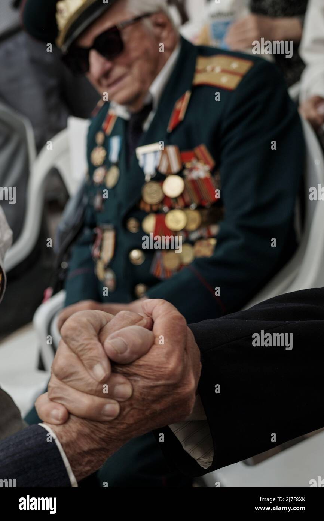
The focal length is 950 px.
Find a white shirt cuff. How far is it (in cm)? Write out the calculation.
Position in the image: (63, 455)
Edge pixels: (45, 423), (77, 487)
Span in the image = √((77 - 45)² + (487 - 423)²) = 72 px
True span ≈ 7.1 cm
Distance from the camera = focal length × true span / span in the image = 950 × 7.1 / 72 = 93.7 cm
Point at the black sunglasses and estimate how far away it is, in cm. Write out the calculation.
Position in the image: (101, 46)
Edge pixels: (68, 66), (151, 14)
Span in the image = √((151 - 68)² + (66 - 14)²) = 98 px
True span ≈ 15.2 cm
Distance from the camera = focal length × true span / span in the image = 950 × 15.2 / 98 = 147.3 cm
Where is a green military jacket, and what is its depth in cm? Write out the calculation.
Position in the image: (246, 187)
Edge pixels: (128, 301), (267, 62)
Span in the image = √((267 - 128)² + (301 - 62)²) = 276 px
True span ≈ 42.4 cm
Distance from the camera = focal length × true span / span in the image = 950 × 42.4 / 276 = 145.9 cm
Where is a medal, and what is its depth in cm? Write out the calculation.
Position in the image: (114, 162)
Edge pixels: (110, 188), (116, 135)
Span in the image = √((116 - 110)² + (188 - 135)²) = 53 px
True span ≈ 8.9 cm
Distance from the camera = focal length × true span / span in the image = 950 × 8.9 / 53 = 159.5 cm
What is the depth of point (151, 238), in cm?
150.3
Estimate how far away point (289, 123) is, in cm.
143.4
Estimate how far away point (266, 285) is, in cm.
139.7
